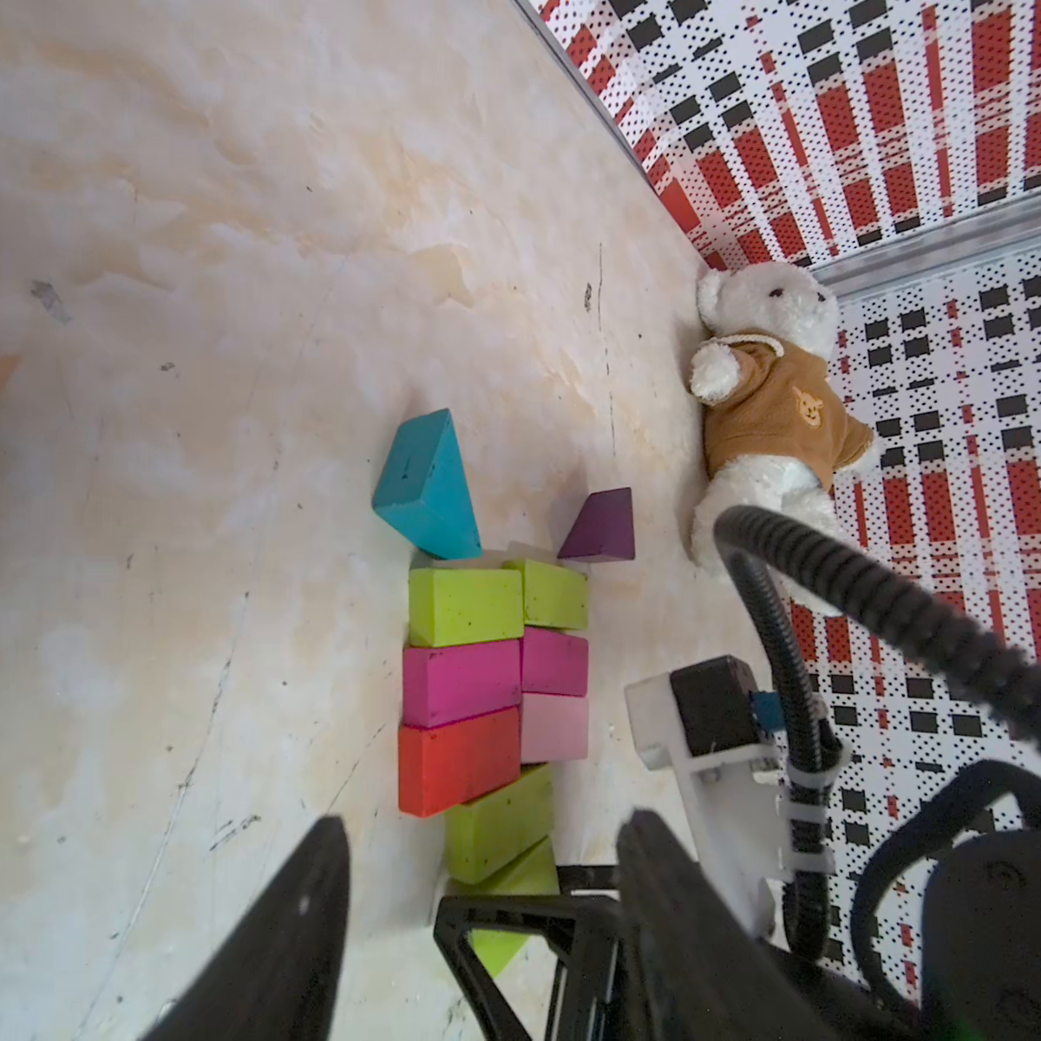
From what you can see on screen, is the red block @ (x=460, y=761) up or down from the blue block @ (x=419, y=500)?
down
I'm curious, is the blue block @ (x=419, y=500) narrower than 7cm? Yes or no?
yes
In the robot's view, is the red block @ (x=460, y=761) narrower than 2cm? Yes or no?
no
